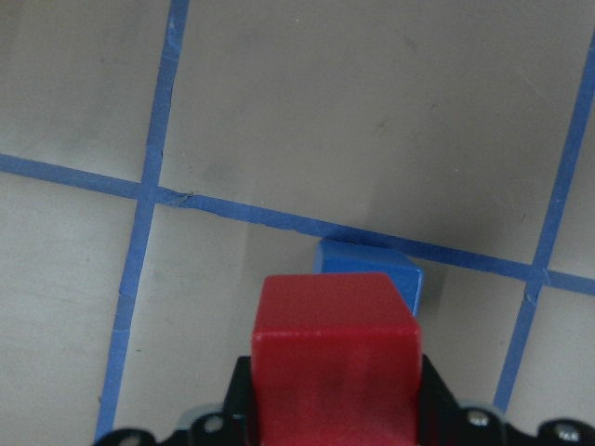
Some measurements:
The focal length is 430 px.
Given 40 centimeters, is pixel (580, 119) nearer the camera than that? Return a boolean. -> true
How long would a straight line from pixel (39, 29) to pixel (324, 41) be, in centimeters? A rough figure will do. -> 16 centimeters
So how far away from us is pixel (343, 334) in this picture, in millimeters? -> 127 millimeters
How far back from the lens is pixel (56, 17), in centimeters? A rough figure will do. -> 24 centimeters
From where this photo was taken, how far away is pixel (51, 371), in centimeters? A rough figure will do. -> 26 centimeters
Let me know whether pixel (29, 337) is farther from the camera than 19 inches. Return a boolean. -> false
